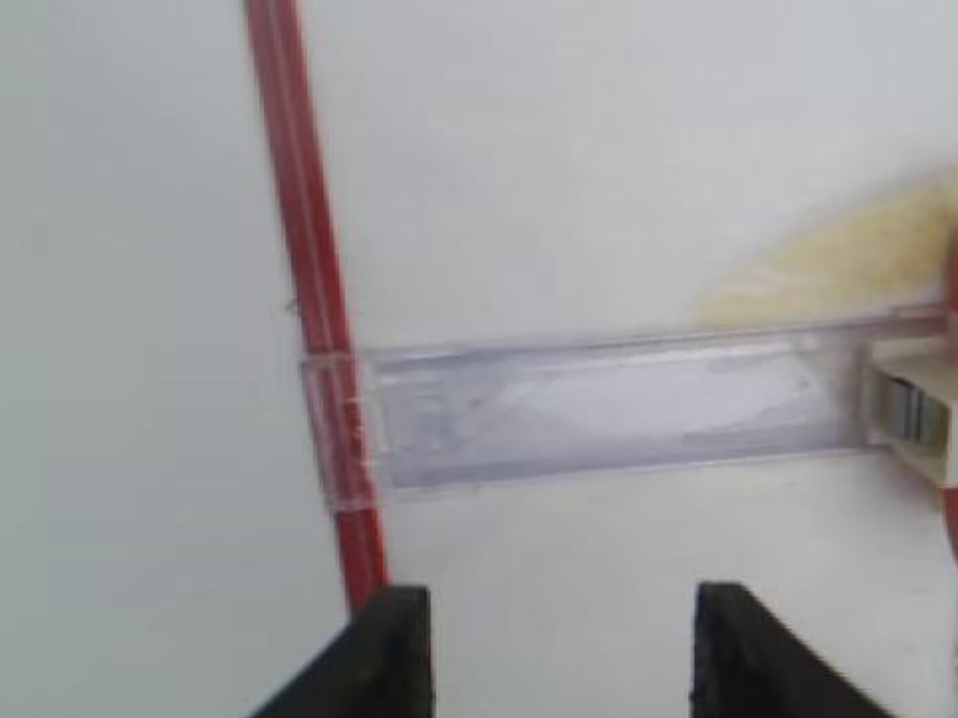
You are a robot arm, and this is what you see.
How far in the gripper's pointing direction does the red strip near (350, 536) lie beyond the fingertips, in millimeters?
116 mm.

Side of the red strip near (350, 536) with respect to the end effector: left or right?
Left.

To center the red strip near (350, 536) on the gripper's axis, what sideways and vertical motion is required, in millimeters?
Left by 52 mm and down by 45 mm.

